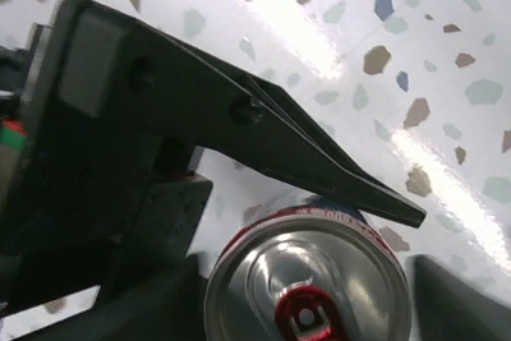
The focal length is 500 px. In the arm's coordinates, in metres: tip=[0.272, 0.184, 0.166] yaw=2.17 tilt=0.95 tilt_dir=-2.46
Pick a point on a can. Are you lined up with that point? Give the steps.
Can: pixel (307, 300)
Where the gripper would land if lowered vertically: (305, 266)
Error right in the picture ≈ 0.004 m
Error up in the picture ≈ -0.007 m
Picture right, in the arm's axes = (cos(yaw), sin(yaw)) = (cos(2.17), sin(2.17)) = (-0.564, 0.826)
Picture up, in the arm's axes = (-sin(yaw), cos(yaw)) = (-0.826, -0.564)
Move = error right · picture right + error up · picture up = 0.004 · (-0.564, 0.826) + (-0.007) · (-0.826, -0.564) = (0.004, 0.007) m
Goal = tip + move = (0.272, 0.184) + (0.004, 0.007) = (0.276, 0.191) m
Length of the move = √(0.004² + 0.007²) = 0.008 m
Lined up (within 0.02 m)? 0.008 < 0.02, so yes
